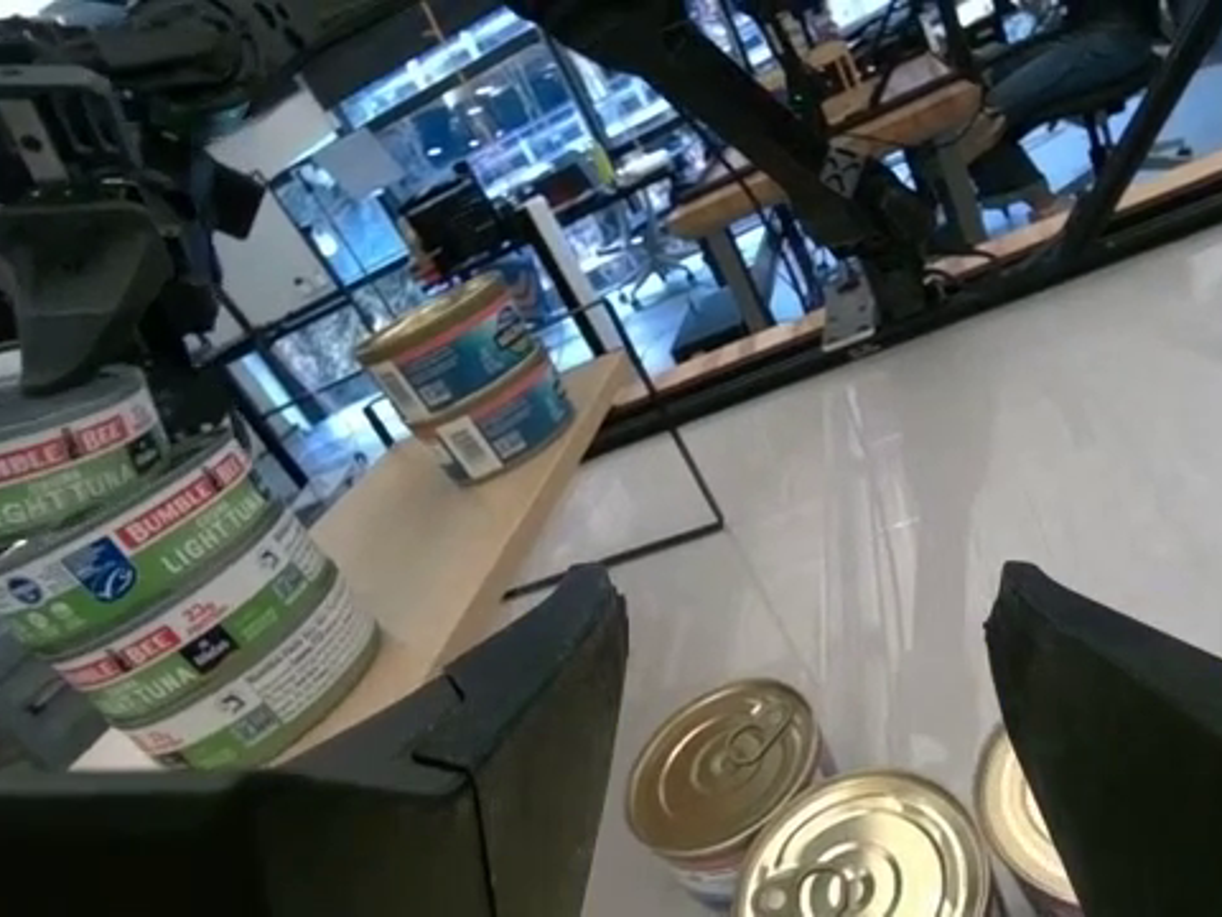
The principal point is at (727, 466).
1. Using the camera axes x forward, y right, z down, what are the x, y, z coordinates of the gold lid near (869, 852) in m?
(0.270, 0.046, 0.126)
